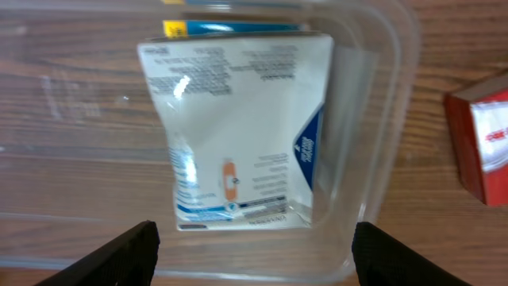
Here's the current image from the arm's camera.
Horizontal and vertical move so the jaws point at the red box at pixel (475, 106) in cm?
=> right by 14.3 cm and up by 2.4 cm
Hey, is the container at pixel (87, 177) within 50 cm of your fingertips right now? Reply YES or NO.
=> YES
How far is the red box at pixel (475, 106) in front of your fingers, counting only the direction they point in cm?
=> 8.7 cm
